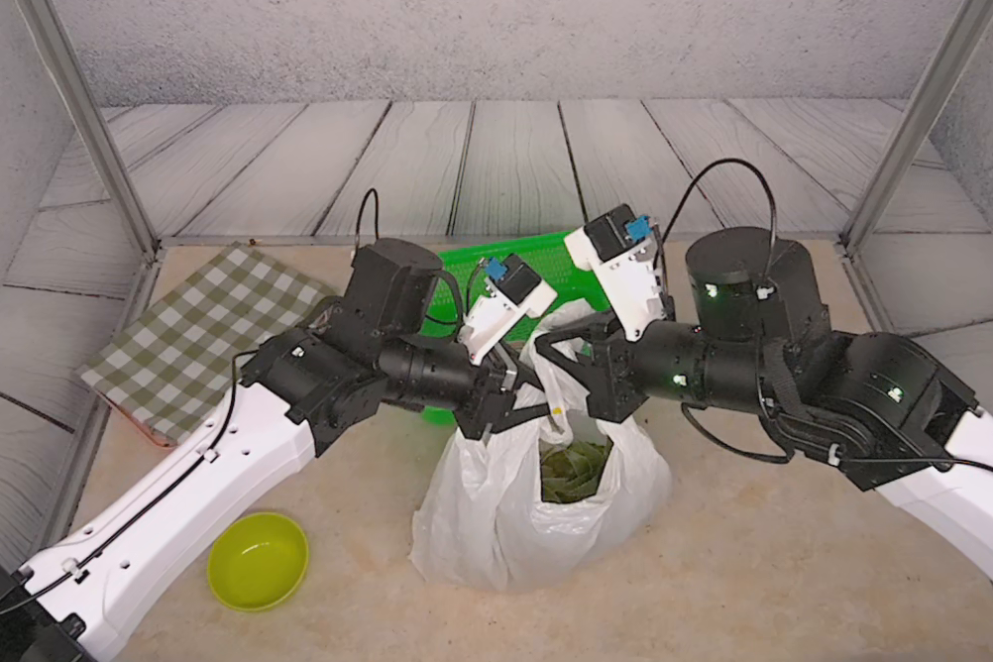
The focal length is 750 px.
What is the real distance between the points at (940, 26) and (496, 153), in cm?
61.6
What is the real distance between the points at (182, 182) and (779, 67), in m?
0.908
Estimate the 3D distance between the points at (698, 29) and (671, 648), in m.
0.769
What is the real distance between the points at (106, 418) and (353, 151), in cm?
52.1
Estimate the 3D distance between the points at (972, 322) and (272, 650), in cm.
98.0
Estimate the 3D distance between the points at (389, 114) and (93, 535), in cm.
77.9
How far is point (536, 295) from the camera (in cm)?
61.5
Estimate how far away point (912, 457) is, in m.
0.406
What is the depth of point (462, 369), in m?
0.614
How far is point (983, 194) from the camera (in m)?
0.976
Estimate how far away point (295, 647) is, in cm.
83.6
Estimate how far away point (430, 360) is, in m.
0.605
